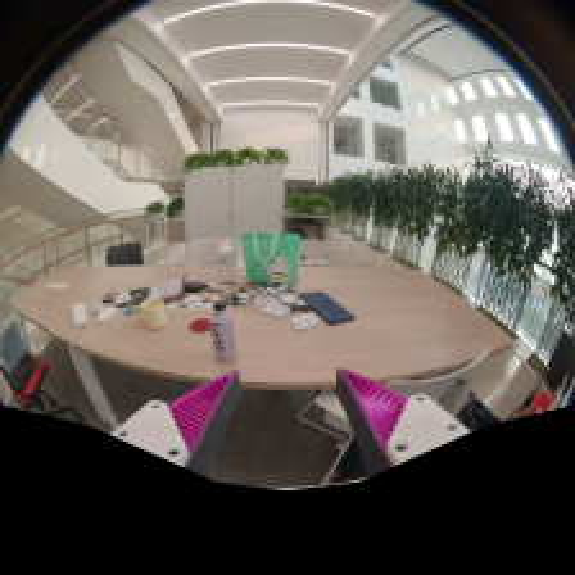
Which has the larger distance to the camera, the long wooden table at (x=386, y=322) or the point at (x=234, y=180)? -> the point at (x=234, y=180)
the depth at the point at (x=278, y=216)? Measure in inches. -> 132.4 inches
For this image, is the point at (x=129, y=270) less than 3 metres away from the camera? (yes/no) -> yes
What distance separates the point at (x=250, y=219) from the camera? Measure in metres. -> 3.341 metres
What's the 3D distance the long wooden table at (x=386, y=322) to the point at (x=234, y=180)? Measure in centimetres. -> 315.2 centimetres
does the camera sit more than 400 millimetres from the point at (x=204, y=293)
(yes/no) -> yes
